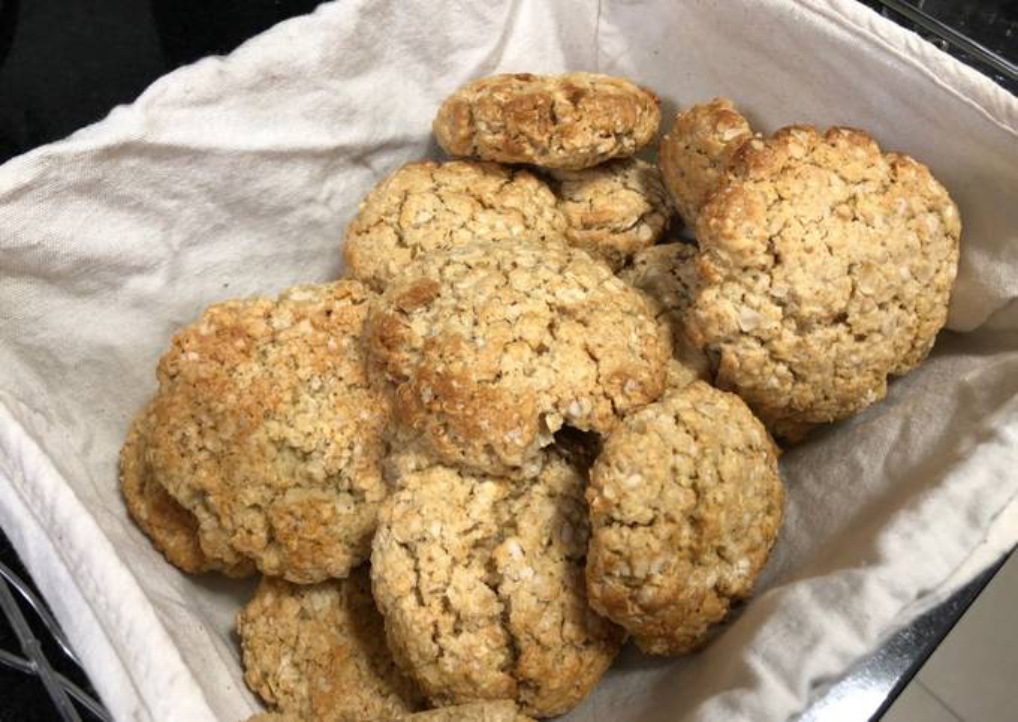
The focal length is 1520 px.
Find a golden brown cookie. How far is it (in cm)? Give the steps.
Location: (821, 274)
Opposite edges: (770, 427), (866, 137)
Apparent size = sqrt((866 - 770)**2 + (427 - 137)**2) = 305 px
Physical size ~ 7.7 cm
Depth = focal length * physical size / apparent size = 1520 * 7.7 / 305 = 38.4 cm
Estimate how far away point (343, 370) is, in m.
0.403
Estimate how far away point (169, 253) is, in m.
0.441
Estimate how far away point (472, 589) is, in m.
0.370
